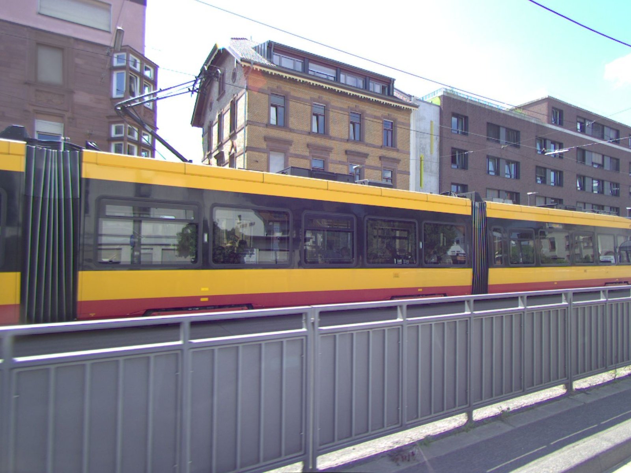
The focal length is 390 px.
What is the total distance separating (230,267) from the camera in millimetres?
8278

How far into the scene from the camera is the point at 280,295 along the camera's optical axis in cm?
885

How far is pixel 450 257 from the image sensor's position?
40.9 ft

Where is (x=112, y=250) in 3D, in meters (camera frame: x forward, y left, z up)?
(9.24, 4.70, -0.33)

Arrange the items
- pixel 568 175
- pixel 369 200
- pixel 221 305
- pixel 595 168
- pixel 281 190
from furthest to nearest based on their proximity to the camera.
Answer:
pixel 595 168 → pixel 568 175 → pixel 369 200 → pixel 281 190 → pixel 221 305

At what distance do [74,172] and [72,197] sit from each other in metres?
0.45

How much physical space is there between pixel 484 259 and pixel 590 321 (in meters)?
8.89

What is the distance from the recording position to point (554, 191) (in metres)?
40.2

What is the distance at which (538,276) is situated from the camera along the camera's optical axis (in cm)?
1379

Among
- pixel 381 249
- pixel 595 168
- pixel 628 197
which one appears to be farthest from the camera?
pixel 628 197

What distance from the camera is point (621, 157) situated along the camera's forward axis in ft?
156

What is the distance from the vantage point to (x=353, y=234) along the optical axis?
391 inches

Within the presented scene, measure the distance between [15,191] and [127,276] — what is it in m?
2.16

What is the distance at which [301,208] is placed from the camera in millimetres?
9127

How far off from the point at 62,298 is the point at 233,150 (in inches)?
785

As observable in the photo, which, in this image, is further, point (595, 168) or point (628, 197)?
point (628, 197)

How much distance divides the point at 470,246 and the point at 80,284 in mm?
10424

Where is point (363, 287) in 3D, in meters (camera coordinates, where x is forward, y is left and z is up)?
(9.98, -1.26, -1.27)

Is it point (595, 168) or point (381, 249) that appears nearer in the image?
point (381, 249)

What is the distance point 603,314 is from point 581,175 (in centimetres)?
4810

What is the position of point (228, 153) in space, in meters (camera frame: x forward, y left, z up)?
(26.73, 5.87, 5.46)

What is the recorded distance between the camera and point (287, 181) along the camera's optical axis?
906 cm

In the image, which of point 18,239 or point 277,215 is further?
point 277,215
